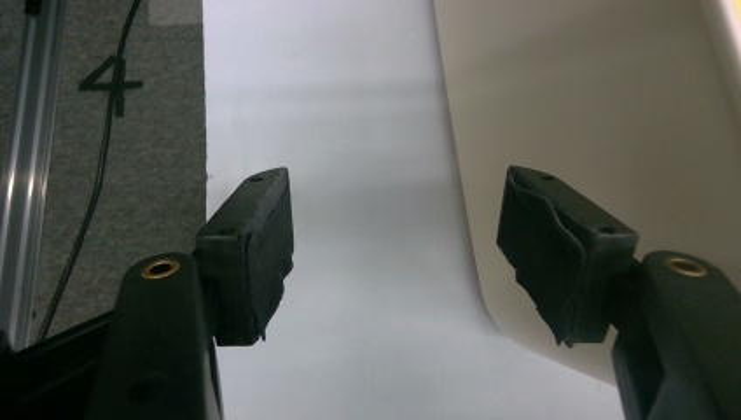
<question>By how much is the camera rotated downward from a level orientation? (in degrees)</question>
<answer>78</answer>
